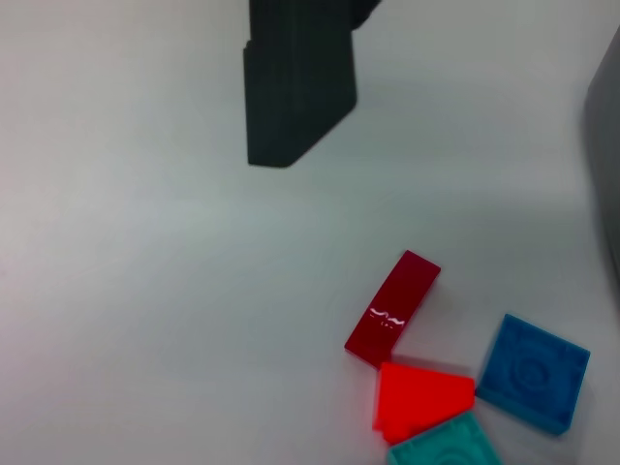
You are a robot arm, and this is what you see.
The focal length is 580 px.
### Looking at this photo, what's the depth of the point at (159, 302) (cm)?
22.6

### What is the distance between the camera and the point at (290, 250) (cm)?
24.1

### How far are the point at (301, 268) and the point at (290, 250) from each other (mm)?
10

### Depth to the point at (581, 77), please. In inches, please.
12.1

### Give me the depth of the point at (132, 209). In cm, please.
24.9

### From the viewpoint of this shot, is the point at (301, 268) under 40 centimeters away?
Yes.

